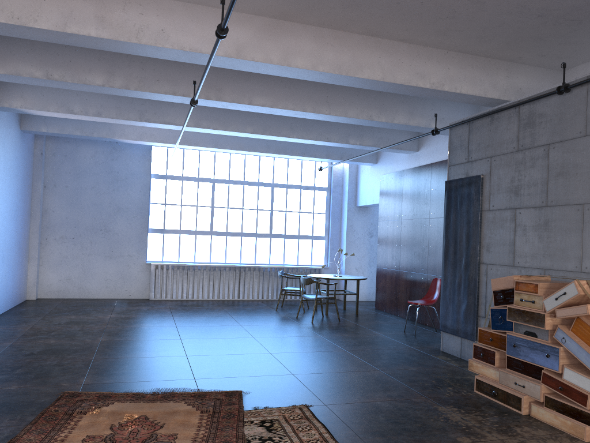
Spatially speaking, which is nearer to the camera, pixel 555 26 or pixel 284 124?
pixel 555 26

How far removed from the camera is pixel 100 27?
5062mm

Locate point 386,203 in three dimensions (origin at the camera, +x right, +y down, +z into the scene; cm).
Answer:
(161, -66, 1172)

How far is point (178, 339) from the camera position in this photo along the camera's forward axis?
7565 mm

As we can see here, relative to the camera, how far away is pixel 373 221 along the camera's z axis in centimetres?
1367

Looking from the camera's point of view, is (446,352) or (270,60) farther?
(446,352)

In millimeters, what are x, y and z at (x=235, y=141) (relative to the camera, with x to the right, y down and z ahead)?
(-1789, -2012, 11285)

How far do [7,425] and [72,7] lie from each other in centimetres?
383

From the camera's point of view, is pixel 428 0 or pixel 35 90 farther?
pixel 35 90

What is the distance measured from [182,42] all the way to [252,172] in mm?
7840

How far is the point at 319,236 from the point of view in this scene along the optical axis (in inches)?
540

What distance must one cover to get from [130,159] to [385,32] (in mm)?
8119

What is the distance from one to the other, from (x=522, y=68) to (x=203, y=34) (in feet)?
13.5

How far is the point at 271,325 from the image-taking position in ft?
29.9

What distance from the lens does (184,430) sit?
13.0 feet

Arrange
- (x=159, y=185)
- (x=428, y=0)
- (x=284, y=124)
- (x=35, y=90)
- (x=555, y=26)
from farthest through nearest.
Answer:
(x=159, y=185) → (x=284, y=124) → (x=35, y=90) → (x=555, y=26) → (x=428, y=0)

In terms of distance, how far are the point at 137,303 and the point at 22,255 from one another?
251 cm

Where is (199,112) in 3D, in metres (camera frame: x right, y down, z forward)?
(-2.09, -2.15, 9.11)

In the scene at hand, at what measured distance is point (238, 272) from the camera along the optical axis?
12665 millimetres

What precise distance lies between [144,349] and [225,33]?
4.41 meters

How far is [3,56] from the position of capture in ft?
21.0

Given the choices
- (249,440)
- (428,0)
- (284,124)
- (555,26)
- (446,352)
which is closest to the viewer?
(249,440)

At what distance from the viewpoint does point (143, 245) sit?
12.2 meters
